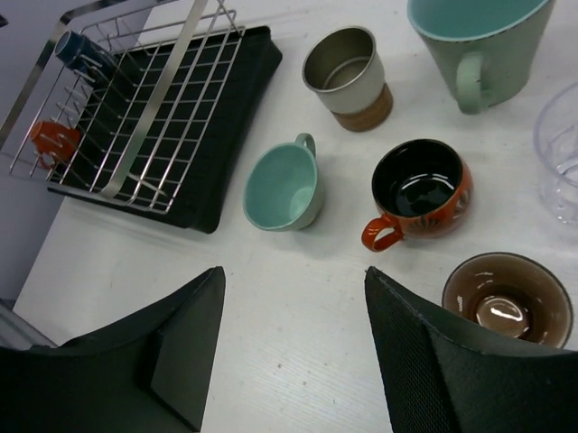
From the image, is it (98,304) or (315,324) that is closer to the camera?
(315,324)

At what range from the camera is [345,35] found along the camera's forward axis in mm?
355

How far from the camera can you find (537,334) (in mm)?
245

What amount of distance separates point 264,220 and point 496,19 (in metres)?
0.274

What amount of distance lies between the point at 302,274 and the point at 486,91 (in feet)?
0.785

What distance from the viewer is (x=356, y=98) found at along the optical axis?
1.127 feet

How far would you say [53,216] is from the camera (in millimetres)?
719

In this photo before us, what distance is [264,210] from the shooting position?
0.380m

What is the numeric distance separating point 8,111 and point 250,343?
632 mm

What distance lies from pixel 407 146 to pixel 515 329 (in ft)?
0.544

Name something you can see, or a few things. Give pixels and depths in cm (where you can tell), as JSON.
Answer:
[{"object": "orange-and-black mug", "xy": [420, 189], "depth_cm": 32.3}, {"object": "blue mug", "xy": [77, 50], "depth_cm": 57.3}, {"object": "orange cup", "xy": [50, 140], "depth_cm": 57.6}, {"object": "clear glass", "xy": [562, 153]}, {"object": "small teal cup", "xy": [284, 189], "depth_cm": 40.1}, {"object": "brown cup", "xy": [506, 302], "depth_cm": 26.9}]

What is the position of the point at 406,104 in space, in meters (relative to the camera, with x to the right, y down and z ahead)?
(0.119, -0.127, 0.381)

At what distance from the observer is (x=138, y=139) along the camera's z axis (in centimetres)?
36.0

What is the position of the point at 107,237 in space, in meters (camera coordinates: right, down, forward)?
(-0.309, 0.025, 0.576)

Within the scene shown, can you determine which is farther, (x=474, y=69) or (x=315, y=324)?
(x=315, y=324)

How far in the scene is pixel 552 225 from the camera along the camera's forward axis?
28.0cm

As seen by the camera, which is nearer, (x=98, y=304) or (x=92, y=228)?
(x=98, y=304)

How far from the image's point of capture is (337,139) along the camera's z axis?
0.411 metres
